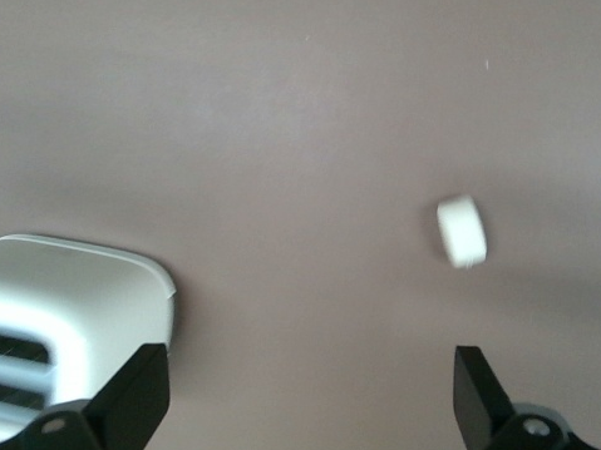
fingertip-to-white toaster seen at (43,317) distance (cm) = 32.1
